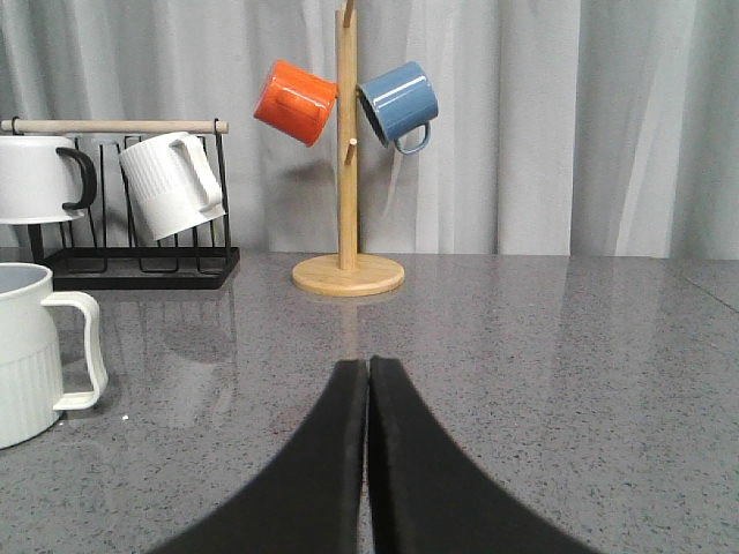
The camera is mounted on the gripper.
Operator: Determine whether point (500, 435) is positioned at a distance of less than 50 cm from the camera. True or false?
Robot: true
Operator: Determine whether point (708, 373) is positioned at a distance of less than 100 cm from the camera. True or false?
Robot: true
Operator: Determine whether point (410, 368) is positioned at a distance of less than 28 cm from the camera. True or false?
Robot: false
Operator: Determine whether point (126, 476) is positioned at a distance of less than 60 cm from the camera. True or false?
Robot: true
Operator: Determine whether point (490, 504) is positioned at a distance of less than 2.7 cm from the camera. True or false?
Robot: false
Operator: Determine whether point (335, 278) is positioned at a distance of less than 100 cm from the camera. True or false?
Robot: true
